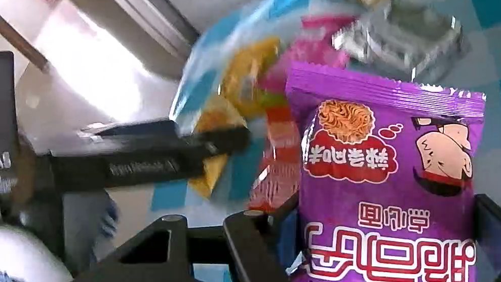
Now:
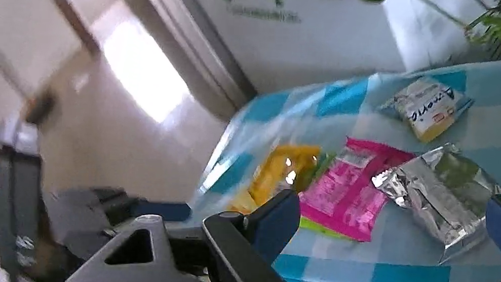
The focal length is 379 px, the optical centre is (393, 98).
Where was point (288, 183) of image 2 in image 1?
[254, 76]
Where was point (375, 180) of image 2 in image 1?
[334, 39]
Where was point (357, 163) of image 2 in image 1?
[316, 35]
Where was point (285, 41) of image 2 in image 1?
out of view
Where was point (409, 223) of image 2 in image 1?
[375, 75]
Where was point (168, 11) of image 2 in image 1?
out of view
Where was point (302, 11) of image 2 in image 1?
out of view
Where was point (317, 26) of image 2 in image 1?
out of view
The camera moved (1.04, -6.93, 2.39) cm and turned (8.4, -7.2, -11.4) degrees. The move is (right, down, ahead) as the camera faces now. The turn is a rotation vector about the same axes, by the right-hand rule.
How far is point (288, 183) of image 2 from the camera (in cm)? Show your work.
Match in image 1: (254, 76)
Lens distortion: too large to triangulate
Depth by eye ≈ 32.3 cm
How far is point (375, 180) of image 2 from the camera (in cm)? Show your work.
Match in image 1: (334, 39)
Lens distortion: small
Without the rotation = (334, 39) rotated by (-8.4, 7.2, 11.4) degrees = (389, 90)
Disparity in y = 90 - 180 = -90 px
Pixels from centre = 90 - 98 = -8 px
Depth = (focal length · move down - pixels from centre · move ahead) / disparity = (379 · (-6.93) - (-8) · 2.39) / (-90) = (-2626.47 - (-19.12)) / (-90) = -2607.35 / (-90) = 29.0 cm
